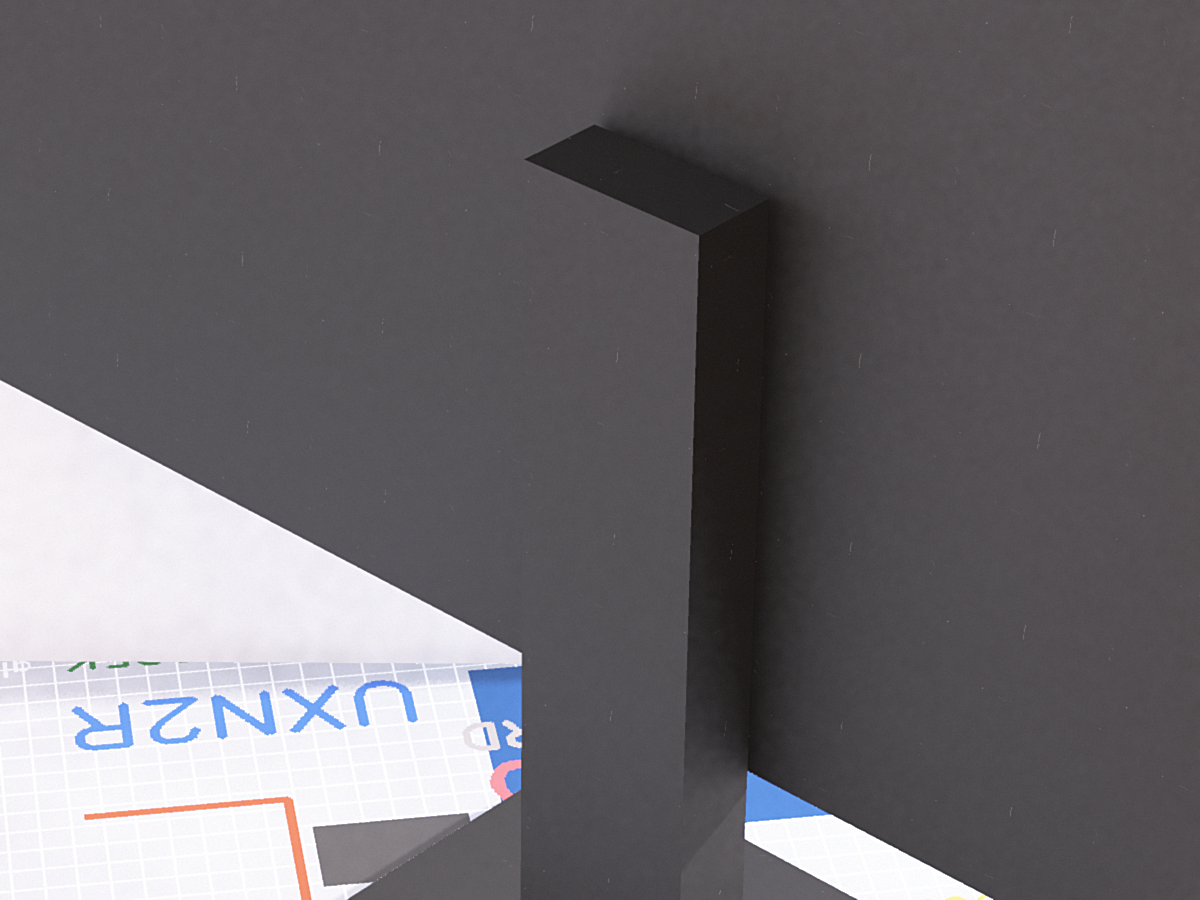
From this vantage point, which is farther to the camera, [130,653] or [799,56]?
[130,653]

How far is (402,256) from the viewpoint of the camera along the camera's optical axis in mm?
1134

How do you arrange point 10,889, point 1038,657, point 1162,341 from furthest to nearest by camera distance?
point 10,889 > point 1038,657 > point 1162,341

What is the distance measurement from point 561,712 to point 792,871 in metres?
0.161

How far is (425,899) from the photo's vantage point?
4.079 feet

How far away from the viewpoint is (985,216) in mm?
989

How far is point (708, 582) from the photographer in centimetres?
107.2

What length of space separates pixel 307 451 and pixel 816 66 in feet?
0.799

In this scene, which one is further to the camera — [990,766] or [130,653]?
[130,653]

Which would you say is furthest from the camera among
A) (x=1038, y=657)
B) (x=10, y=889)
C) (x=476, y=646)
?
(x=476, y=646)

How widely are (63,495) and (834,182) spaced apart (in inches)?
15.22

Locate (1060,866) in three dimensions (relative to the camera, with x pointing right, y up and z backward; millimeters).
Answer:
(110, -100, -1054)

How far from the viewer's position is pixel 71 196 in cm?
122.2

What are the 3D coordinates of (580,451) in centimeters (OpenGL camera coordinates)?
(-0.5, 0.0, -107.4)

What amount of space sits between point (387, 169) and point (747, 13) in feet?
0.471

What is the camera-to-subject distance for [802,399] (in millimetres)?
1053

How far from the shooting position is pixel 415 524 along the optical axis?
1.174 metres

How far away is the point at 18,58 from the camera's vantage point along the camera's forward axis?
1.214 metres

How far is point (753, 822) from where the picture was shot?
129.3 cm

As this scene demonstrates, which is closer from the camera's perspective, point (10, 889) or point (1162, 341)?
point (1162, 341)

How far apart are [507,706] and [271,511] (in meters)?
0.154

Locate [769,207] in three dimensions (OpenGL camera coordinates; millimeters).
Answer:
(40, 57, -1035)

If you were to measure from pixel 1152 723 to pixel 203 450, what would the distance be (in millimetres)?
324
